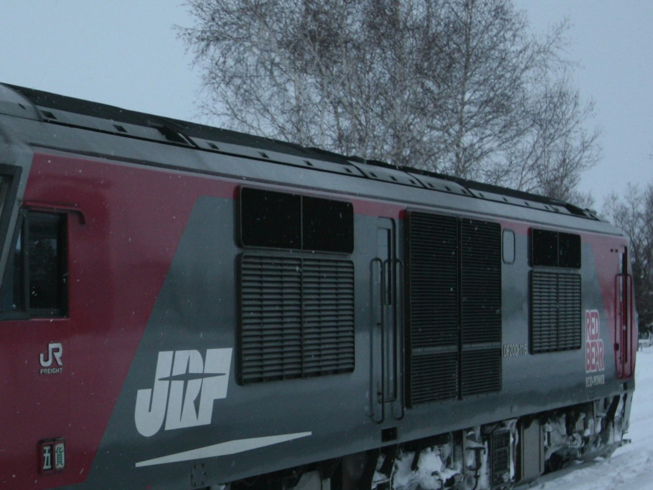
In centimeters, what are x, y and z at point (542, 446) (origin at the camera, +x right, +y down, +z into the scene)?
(240, 227, 1556)

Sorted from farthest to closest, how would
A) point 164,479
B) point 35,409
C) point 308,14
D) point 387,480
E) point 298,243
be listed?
1. point 308,14
2. point 387,480
3. point 298,243
4. point 164,479
5. point 35,409

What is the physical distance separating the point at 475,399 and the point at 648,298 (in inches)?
1719

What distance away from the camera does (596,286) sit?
16928 millimetres

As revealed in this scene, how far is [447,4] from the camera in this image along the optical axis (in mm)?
30448

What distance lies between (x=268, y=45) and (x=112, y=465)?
23.1 metres

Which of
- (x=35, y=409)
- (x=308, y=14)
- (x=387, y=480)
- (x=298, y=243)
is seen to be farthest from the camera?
(x=308, y=14)

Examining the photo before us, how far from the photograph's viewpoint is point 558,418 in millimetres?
16151

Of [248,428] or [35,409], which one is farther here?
[248,428]

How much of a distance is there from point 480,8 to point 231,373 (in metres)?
22.9

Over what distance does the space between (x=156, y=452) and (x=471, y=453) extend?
6099 mm

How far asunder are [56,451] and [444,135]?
23.5m

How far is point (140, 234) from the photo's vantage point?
25.5ft

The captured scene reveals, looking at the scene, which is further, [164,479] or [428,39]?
[428,39]

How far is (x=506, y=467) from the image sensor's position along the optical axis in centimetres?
1424

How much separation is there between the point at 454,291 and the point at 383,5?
18.5 meters

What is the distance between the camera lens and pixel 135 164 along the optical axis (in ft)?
25.6

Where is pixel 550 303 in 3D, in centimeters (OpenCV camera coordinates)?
(240, 65, 1511)

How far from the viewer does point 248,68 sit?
30206 millimetres

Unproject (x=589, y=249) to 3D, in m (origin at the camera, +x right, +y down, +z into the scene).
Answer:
(3.11, 0.06, 16.82)

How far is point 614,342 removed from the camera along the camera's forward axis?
17.8m

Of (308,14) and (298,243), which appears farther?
(308,14)

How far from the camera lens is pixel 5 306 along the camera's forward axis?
21.3ft
